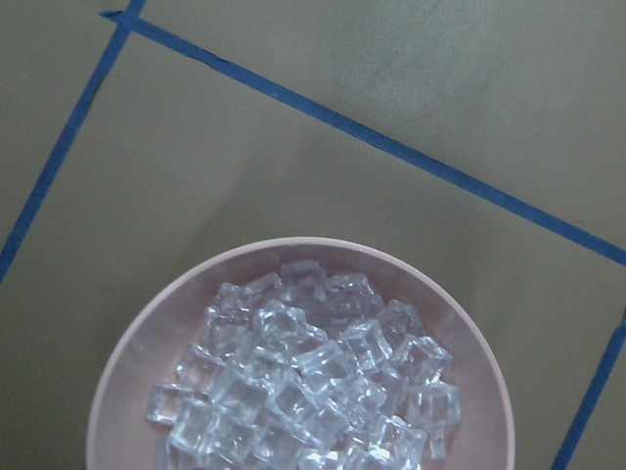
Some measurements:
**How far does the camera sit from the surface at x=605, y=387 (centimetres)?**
About 31.7 centimetres.

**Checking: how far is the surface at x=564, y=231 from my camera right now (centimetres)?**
31.8 centimetres or so.

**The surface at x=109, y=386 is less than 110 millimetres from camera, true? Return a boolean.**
False

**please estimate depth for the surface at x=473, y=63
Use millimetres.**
318 millimetres, roughly.

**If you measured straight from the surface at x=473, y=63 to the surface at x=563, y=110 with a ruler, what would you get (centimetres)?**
approx 7.2 centimetres

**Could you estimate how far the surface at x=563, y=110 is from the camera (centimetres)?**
Somewhere near 31.9 centimetres.

